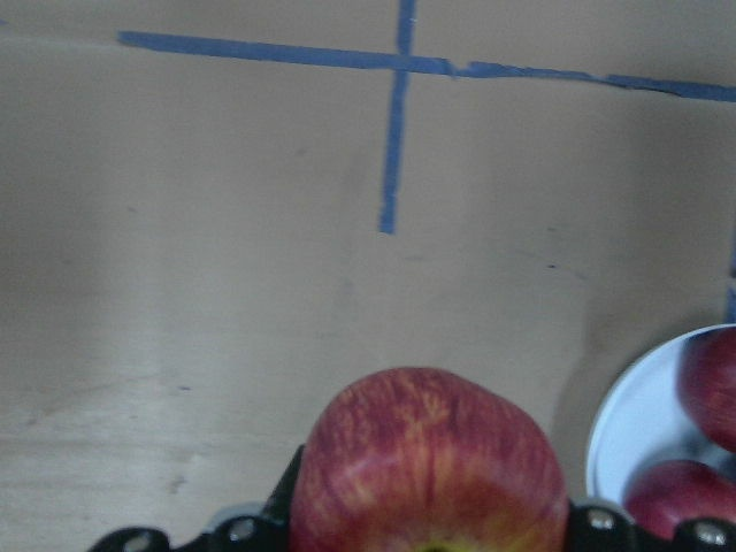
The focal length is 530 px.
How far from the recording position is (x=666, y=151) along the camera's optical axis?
341 mm

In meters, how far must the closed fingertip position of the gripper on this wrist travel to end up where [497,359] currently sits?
0.19

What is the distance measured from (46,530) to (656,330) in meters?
0.41

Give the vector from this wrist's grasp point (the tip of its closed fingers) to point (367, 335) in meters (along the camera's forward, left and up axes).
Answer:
(0.173, 0.016, 0.021)

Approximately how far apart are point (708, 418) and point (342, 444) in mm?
282

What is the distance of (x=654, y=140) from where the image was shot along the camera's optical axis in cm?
34.0

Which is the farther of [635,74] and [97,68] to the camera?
[635,74]

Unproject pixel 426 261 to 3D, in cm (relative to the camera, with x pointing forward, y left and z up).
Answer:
(33.2, -3.2, 0.7)

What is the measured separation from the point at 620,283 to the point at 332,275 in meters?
0.19

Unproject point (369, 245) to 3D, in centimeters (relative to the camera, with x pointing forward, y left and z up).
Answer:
(32.8, 0.3, 1.7)

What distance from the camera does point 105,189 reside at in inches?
12.24

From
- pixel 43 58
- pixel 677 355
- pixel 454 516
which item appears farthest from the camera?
pixel 677 355

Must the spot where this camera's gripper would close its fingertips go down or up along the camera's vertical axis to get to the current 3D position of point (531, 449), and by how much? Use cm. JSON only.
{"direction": "up", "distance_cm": 1.9}

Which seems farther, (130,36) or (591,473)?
(591,473)

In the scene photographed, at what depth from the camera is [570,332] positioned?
0.34 m

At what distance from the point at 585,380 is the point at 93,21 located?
0.37 meters

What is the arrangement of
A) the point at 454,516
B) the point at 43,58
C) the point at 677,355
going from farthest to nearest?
the point at 677,355, the point at 43,58, the point at 454,516

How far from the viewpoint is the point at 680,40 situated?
0.34m

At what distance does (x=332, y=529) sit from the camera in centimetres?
10.7

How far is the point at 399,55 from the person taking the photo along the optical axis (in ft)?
1.06

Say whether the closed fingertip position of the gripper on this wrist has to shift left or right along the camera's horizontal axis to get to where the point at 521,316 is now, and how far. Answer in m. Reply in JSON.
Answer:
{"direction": "right", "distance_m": 0.083}

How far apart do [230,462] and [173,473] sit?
0.04m

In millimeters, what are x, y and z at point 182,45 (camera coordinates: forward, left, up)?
(310, 113, 133)

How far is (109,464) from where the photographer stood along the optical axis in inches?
12.75

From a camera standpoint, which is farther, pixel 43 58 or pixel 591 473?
pixel 591 473

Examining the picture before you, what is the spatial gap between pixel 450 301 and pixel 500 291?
3.3cm

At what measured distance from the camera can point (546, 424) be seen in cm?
34.8
